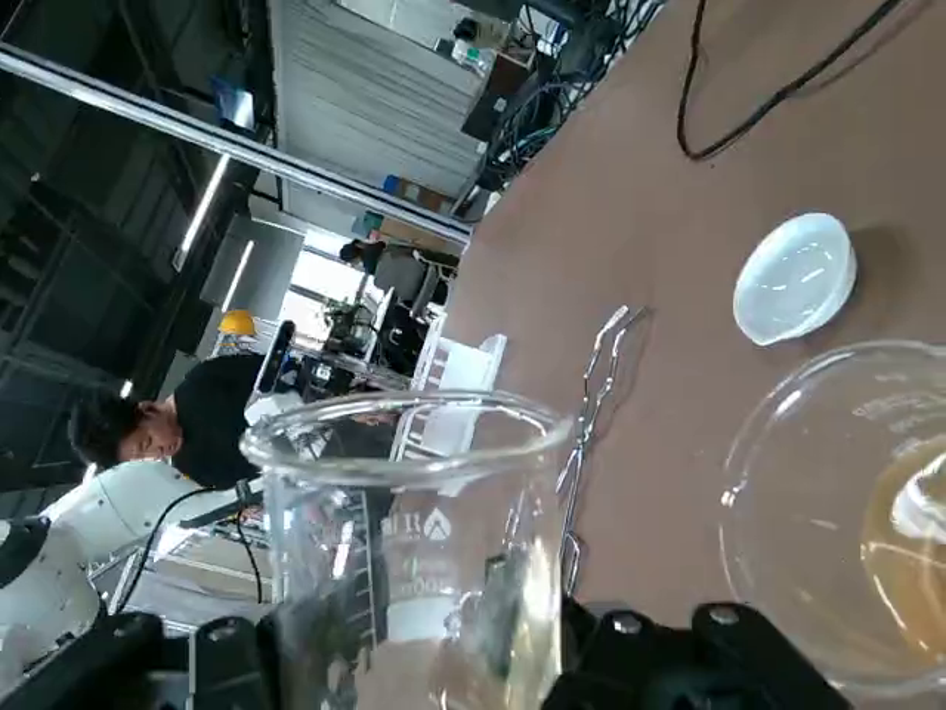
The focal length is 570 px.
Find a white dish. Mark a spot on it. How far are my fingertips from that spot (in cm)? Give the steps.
Where the fingertips would meet: at (443, 558), depth ≈ 15.6 cm
White dish: at (800, 274), depth ≈ 27.8 cm
Ahead = object depth − fingertip depth = 27.8 − 15.6 = 12.2 cm
Right of the fingertips ≈ 16.8 cm
Down from the fingertips ≈ -9.5 cm
Total distance = √(ahead² + right² + down²) = √(12.2² + 16.8² + (-9.5)²) = 22.8 cm
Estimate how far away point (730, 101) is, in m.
0.432
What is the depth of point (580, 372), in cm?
52.4
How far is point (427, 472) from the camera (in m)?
0.094
